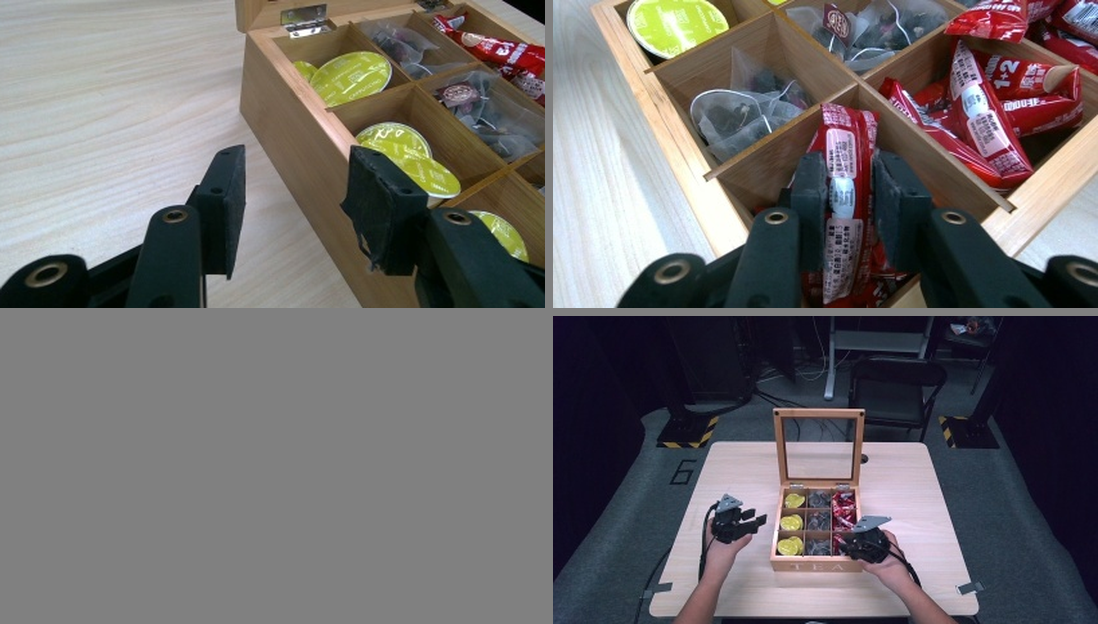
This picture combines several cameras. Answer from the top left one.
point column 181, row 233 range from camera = 6.3 centimetres
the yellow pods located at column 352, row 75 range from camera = 18.8 centimetres
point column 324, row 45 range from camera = 21.4 centimetres
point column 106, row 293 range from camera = 6.0 centimetres
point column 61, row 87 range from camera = 23.5 centimetres
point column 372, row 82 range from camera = 17.8 centimetres
